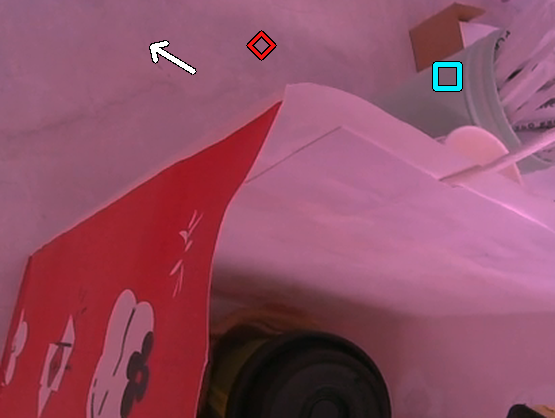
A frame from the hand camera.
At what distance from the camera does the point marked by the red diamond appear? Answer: 18.2 inches
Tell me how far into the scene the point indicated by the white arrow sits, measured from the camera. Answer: 15.6 inches
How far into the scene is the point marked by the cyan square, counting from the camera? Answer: 15.9 inches
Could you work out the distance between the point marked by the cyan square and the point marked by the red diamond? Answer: 6.2 inches
